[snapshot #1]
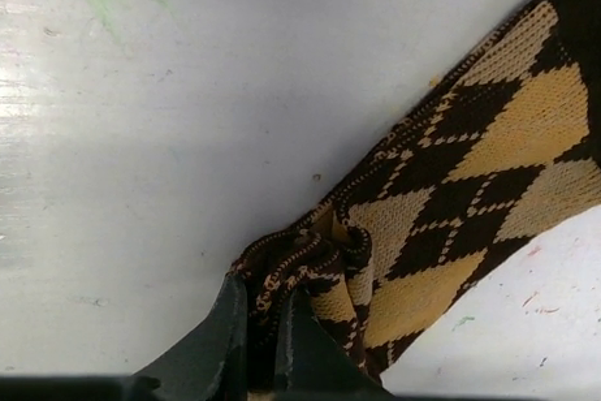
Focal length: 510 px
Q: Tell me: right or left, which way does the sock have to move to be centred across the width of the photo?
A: Left
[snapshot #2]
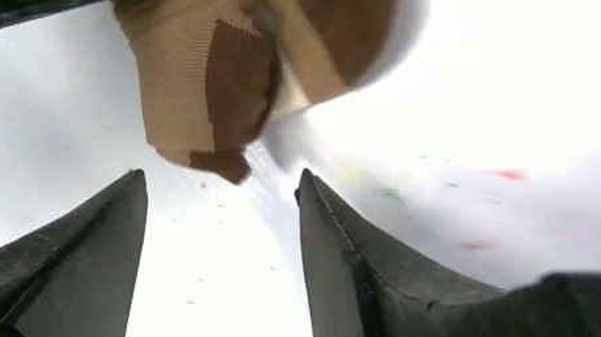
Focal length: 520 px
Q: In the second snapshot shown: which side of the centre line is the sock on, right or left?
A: Left
